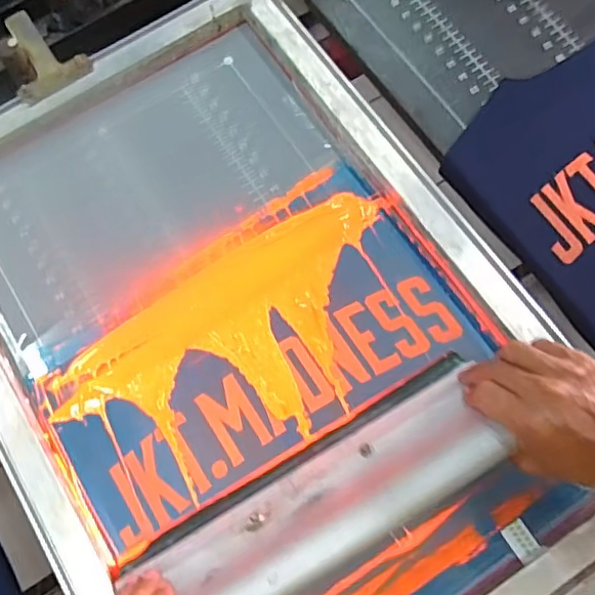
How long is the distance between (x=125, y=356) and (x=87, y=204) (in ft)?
0.560

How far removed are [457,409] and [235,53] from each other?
17.42 inches

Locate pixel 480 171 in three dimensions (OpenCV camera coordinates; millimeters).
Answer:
(183, -126, 604)

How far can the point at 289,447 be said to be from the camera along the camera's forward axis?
1.699 feet

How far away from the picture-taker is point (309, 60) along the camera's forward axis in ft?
2.024

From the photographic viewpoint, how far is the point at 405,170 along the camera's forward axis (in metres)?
0.572

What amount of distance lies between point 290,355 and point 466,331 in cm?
16.4

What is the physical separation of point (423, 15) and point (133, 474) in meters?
0.566

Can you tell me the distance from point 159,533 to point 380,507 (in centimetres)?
20.0

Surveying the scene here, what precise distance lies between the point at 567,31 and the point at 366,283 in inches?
14.27

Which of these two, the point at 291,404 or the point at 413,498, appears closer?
the point at 413,498

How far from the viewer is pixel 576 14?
0.656 meters

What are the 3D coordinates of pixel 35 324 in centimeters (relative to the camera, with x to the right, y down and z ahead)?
(-25.3, 2.6, 55.0)

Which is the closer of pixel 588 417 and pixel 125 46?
pixel 588 417

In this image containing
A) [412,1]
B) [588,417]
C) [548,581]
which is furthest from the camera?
[412,1]

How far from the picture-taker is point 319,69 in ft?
2.008

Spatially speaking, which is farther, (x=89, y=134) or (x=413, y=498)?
(x=89, y=134)

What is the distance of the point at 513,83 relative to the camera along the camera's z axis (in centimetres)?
63.2

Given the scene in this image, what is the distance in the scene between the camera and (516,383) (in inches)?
16.68

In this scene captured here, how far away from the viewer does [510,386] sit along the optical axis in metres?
0.425

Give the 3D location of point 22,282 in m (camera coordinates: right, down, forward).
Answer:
(-0.273, -0.015, 0.564)

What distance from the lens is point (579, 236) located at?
1.912 feet

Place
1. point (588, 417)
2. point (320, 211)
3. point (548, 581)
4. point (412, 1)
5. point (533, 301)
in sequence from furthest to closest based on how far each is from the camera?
1. point (412, 1)
2. point (320, 211)
3. point (533, 301)
4. point (548, 581)
5. point (588, 417)
